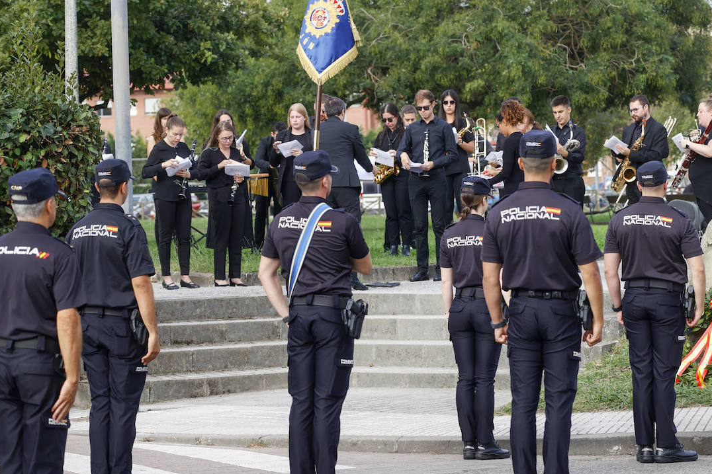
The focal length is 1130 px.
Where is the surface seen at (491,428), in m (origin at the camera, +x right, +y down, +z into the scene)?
(1.02, 1.44, 8.46)

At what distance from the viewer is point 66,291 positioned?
209 inches

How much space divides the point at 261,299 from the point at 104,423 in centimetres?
625

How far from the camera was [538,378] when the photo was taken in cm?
643

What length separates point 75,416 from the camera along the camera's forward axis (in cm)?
1091

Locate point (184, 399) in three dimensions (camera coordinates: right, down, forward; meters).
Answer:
(-1.77, 1.68, 11.69)

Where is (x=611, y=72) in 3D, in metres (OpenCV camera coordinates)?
(6.65, -4.28, 29.21)

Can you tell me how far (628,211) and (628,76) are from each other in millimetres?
22368

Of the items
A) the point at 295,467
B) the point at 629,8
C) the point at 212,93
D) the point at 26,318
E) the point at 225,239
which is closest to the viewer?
the point at 26,318

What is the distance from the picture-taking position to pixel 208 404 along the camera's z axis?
1138 centimetres

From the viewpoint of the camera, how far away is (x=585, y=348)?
39.0 ft

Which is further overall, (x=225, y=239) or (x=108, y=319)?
(x=225, y=239)

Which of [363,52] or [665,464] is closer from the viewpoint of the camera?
[665,464]

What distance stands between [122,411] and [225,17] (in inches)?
806

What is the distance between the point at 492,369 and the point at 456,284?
0.70 meters

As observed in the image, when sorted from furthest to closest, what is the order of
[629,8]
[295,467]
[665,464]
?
1. [629,8]
2. [665,464]
3. [295,467]

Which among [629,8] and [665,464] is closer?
[665,464]

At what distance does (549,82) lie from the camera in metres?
29.1

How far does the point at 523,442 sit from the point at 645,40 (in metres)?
25.4

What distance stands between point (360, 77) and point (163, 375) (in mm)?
19362

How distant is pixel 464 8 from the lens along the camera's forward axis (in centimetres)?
3067

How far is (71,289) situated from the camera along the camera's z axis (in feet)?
17.5

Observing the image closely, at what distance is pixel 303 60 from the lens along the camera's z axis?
46.5ft
